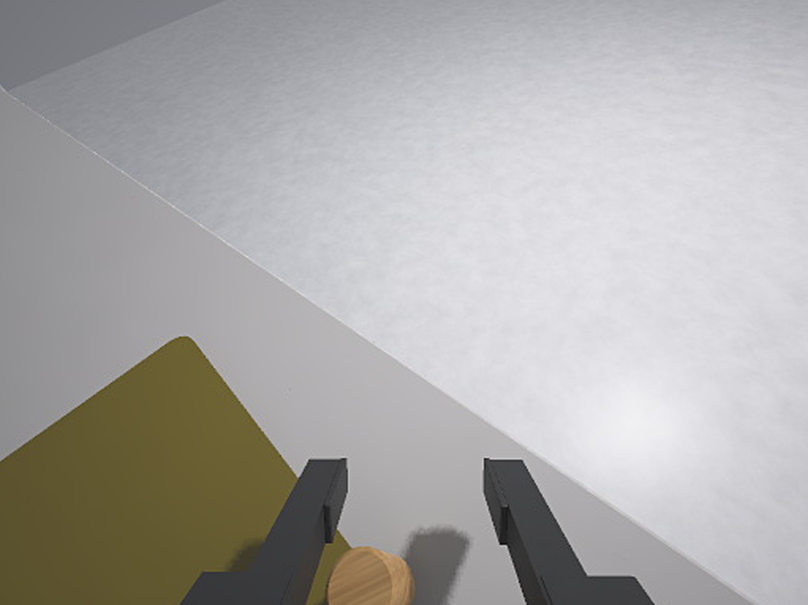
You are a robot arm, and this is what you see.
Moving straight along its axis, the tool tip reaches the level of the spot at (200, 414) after 59 millimeters.
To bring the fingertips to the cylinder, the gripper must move 14 millimeters to the left, 13 millimeters down and 38 millimeters back.
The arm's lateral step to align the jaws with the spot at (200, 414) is 122 millimeters to the left.
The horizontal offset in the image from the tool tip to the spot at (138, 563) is 126 millimeters to the left.
